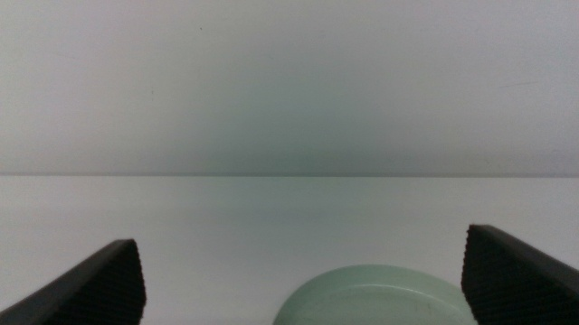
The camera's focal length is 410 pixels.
**Question:** my fingertips and the mint green bowl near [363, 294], less than 0.2 meters apart? True or false?
**Answer:** False

